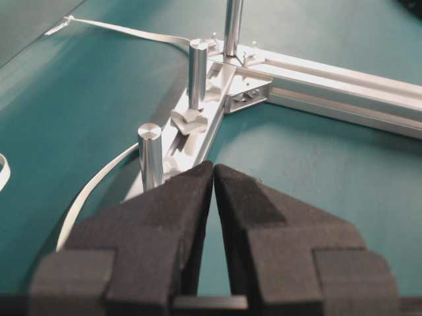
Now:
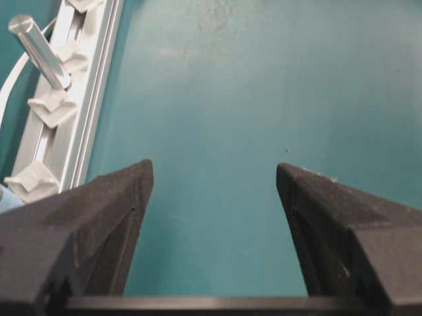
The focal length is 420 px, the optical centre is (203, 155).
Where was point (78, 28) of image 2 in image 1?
[177, 147]
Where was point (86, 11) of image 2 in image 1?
[187, 134]
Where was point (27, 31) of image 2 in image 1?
[152, 138]
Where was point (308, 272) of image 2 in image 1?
on the gripper
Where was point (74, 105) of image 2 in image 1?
hidden
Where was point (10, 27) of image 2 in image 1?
[140, 133]
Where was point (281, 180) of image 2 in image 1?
on the gripper
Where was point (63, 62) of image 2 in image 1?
[161, 175]
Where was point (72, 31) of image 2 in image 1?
[171, 149]
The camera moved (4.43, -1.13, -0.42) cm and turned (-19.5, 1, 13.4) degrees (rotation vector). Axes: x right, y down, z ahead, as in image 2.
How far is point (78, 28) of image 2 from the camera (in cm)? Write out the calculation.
In image 1: (177, 147)
Lens distortion: small
Without the rotation = (177, 147) rotated by (19.5, -1, -13.4) degrees = (149, 6)
Shift in x = 149 - 78 = 71 px
Pixels from centre = 149 - 203 = -54 px
Depth = (focal length * move right - pixels from centre * move ahead) / shift = (420 * 4.43 - (-54) * (-0.42)) / 71 = (1860.6 - 22.68) / 71 = 1837.92 / 71 = 25.9 cm
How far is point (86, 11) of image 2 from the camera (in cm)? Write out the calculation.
In image 1: (187, 134)
Lens distortion: small
Without the rotation = (187, 134) rotated by (19.5, -1, -13.4) degrees = (156, -11)
Shift in x = 156 - 86 = 70 px
Pixels from centre = 156 - 203 = -47 px
Depth = (focal length * move right - pixels from centre * move ahead) / shift = (420 * 4.43 - (-47) * (-0.42)) / 70 = (1860.6 - 19.74) / 70 = 1840.86 / 70 = 26.3 cm
